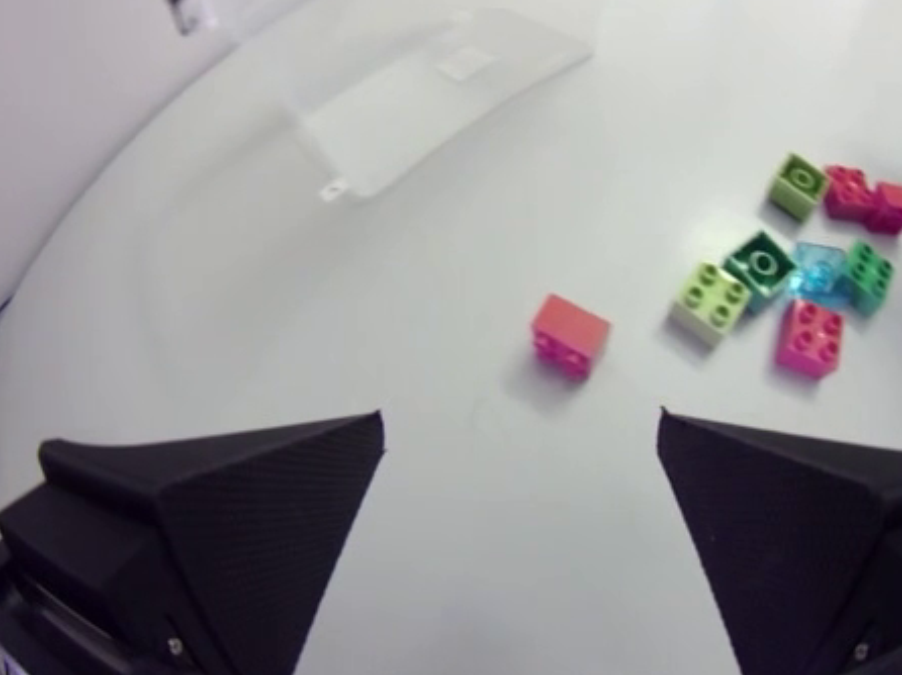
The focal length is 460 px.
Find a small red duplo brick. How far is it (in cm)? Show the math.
Position in the image: (571, 332)
Opposite edges: (535, 319), (597, 353)
Span in pixels = sqrt((597 - 535)^2 + (353 - 319)^2) = 71 px
Actual span ≈ 3.2 cm
Distance = focal length * actual span / span in pixels = 460 * 3.2 / 71 = 20.7 cm
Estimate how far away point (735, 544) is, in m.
0.069
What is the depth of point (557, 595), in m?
0.180
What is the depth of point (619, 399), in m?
0.217
